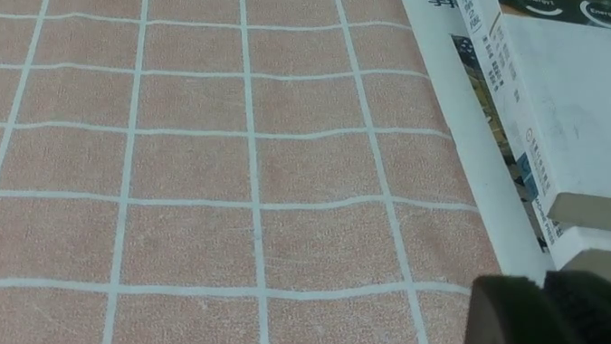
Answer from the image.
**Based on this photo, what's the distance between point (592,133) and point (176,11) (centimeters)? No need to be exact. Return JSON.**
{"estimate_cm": 21}

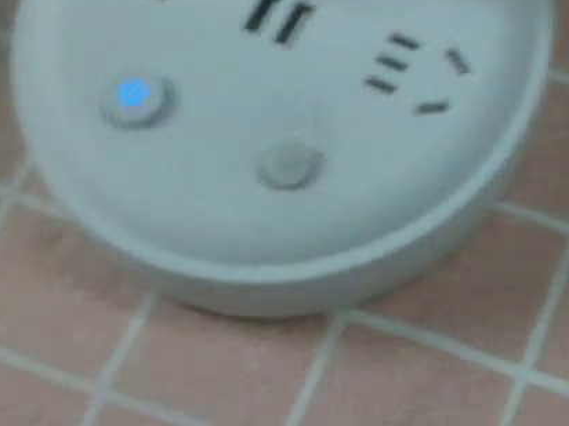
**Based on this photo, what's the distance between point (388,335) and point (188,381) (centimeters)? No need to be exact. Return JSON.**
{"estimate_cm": 5}

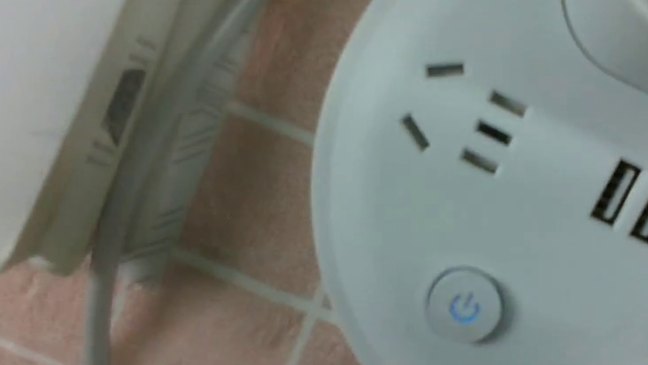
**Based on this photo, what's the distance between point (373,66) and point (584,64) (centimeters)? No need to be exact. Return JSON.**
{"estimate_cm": 4}

